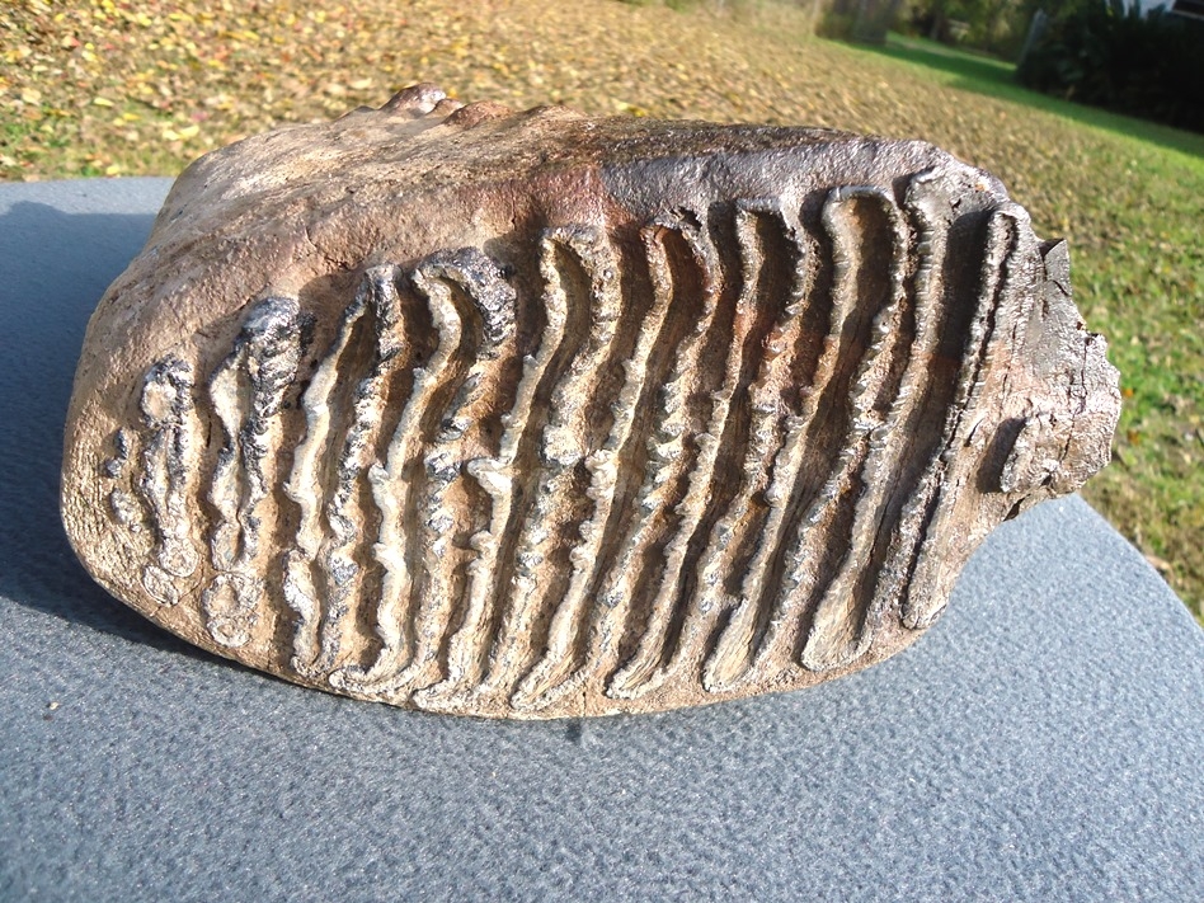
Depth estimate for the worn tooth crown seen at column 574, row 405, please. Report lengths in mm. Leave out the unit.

302

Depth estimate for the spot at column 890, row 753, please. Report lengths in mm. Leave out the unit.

353

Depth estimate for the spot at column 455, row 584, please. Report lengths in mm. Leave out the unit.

322

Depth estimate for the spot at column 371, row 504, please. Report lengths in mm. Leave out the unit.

310

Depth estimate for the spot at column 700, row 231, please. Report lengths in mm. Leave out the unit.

288

